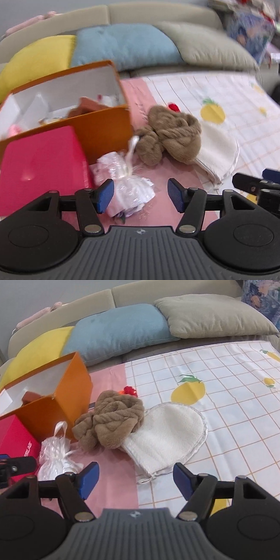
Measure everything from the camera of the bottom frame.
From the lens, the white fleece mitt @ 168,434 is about 0.294m away.
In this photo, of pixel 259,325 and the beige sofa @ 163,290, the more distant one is the beige sofa @ 163,290.
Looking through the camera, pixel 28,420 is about 0.283m away.
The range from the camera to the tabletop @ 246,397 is 0.317m.
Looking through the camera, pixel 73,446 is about 0.333m away.
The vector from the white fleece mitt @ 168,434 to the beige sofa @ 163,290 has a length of 1.130m.
